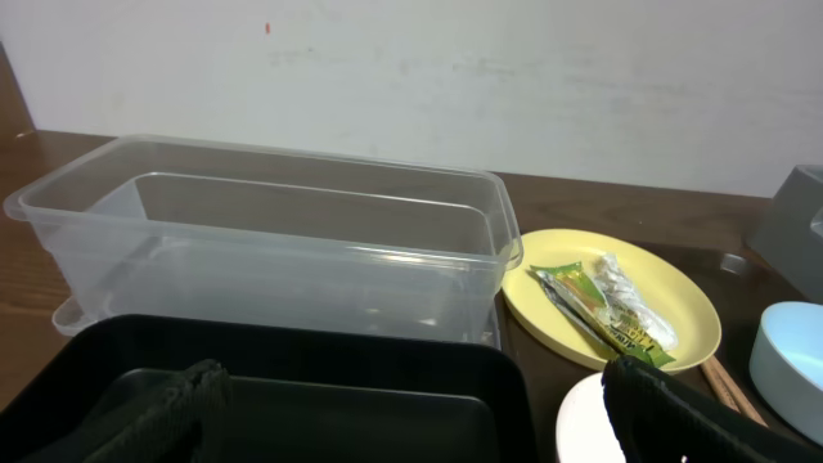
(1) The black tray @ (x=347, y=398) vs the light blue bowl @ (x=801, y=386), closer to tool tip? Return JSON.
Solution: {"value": "black tray"}
